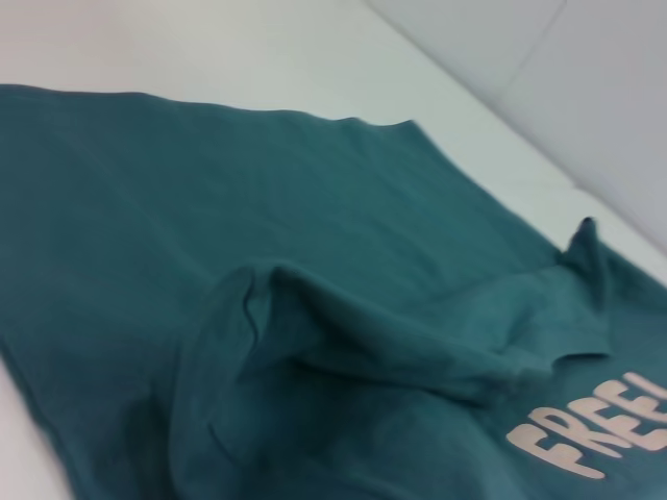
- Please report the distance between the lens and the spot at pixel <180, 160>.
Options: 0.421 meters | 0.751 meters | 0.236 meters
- 0.421 meters
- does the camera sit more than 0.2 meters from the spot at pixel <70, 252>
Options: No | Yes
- Yes
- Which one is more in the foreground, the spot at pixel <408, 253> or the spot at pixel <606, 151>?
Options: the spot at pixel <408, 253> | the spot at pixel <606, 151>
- the spot at pixel <408, 253>
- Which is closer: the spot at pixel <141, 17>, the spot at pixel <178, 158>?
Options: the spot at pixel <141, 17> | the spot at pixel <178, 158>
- the spot at pixel <178, 158>
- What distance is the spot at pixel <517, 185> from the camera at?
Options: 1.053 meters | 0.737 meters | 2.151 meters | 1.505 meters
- 0.737 meters
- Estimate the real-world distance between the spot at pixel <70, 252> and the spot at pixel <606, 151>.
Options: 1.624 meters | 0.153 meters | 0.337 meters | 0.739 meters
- 0.739 meters
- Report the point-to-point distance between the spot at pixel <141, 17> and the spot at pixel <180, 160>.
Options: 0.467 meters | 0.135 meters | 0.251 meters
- 0.251 meters
